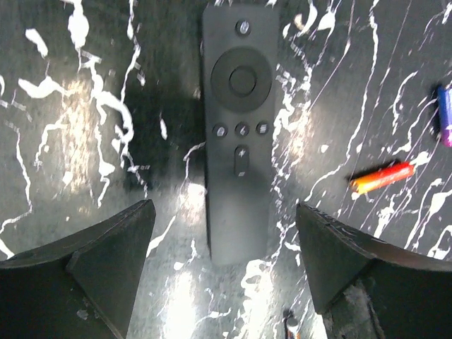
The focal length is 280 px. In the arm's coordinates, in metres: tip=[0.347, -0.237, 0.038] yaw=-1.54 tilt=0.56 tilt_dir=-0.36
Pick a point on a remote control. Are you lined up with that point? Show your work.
Remote control: pixel (239, 32)
Where the gripper would land: (217, 195)
Gap right in the image ~ 0.009 m
Gap up in the image ~ 0.088 m
Image right, in the arm's axes = (cos(yaw), sin(yaw)) = (cos(-1.54), sin(-1.54)) = (0.031, -1.000)
Image up, in the arm's axes = (-sin(yaw), cos(yaw)) = (1.000, 0.031)
Move = gap right * image right + gap up * image up = 0.009 * (0.031, -1.000) + 0.088 * (1.000, 0.031) = (0.088, -0.006) m
Goal = tip + move = (0.347, -0.237) + (0.088, -0.006) = (0.435, -0.243) m
Distance to move = sqrt(0.088**2 + (-0.006)**2) = 0.088 m
Lined up (within 0.02 m)? 0.088 >= 0.02, so no
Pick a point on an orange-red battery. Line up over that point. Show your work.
Orange-red battery: pixel (400, 171)
Where the gripper would land: (217, 195)
Gap right in the image ~ 0.129 m
Gap up in the image ~ 0.007 m
Image right, in the arm's axes = (cos(yaw), sin(yaw)) = (cos(-1.54), sin(-1.54)) = (0.031, -1.000)
Image up, in the arm's axes = (-sin(yaw), cos(yaw)) = (1.000, 0.031)
Move = gap right * image right + gap up * image up = 0.129 * (0.031, -1.000) + 0.007 * (1.000, 0.031) = (0.011, -0.129) m
Goal = tip + move = (0.347, -0.237) + (0.011, -0.129) = (0.358, -0.366) m
Distance to move = sqrt(0.011**2 + (-0.129)**2) = 0.129 m
Lined up before the move (within 0.02 m)? 0.129 >= 0.02, so no
